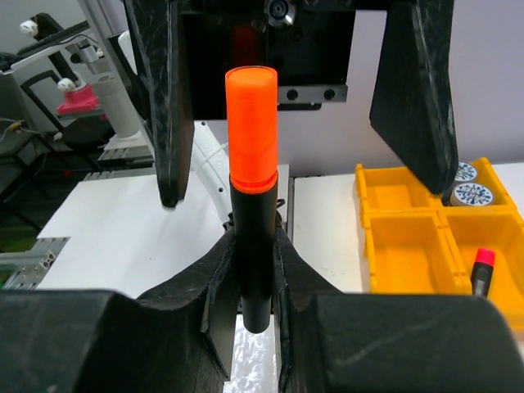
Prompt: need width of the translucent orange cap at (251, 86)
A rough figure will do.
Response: About 15 millimeters.

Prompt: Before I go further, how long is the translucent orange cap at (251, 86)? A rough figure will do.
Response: About 39 millimeters.

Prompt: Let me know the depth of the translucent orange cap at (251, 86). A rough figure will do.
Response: About 89 millimeters.

